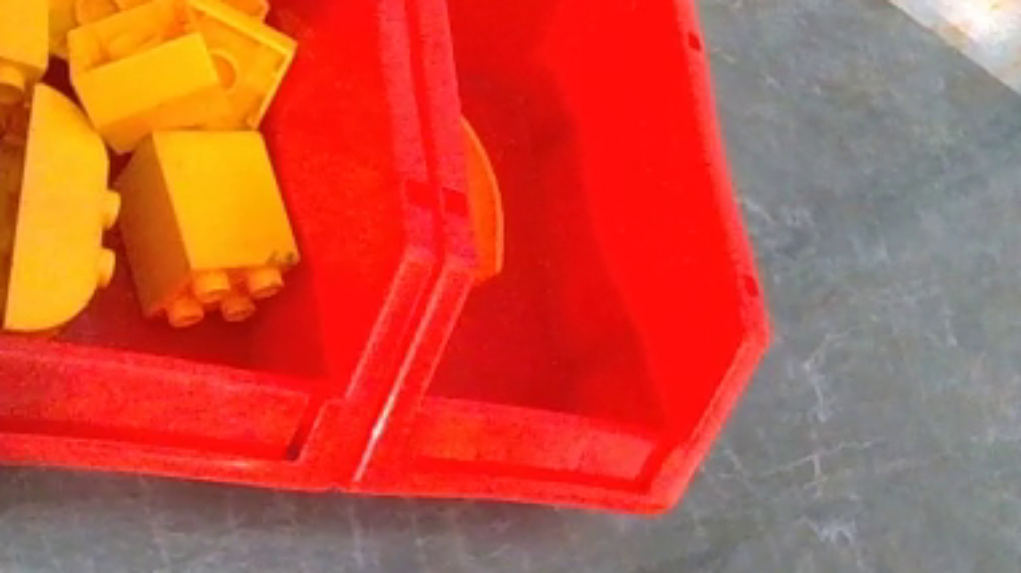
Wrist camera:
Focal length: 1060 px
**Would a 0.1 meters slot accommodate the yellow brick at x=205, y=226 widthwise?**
yes

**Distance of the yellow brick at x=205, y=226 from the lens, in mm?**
approximately 261 millimeters

